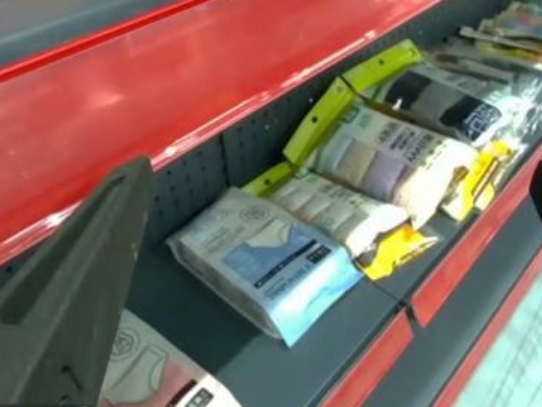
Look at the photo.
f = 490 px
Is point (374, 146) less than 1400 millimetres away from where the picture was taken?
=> Yes.
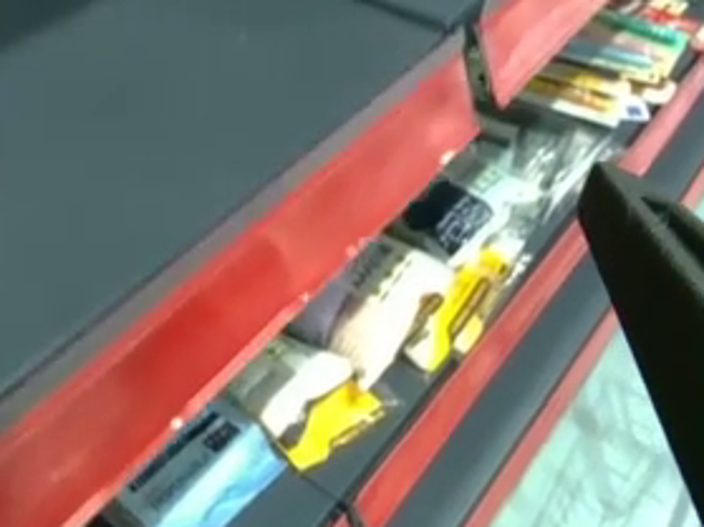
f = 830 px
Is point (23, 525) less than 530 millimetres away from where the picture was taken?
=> Yes.
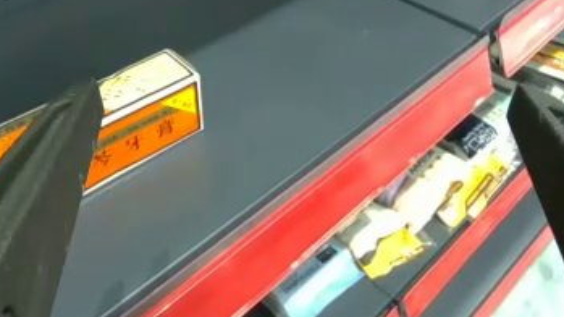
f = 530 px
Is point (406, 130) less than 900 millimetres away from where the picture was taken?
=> Yes.
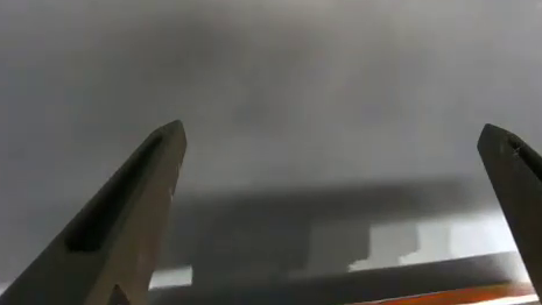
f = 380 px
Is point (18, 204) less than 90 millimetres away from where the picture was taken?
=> No.
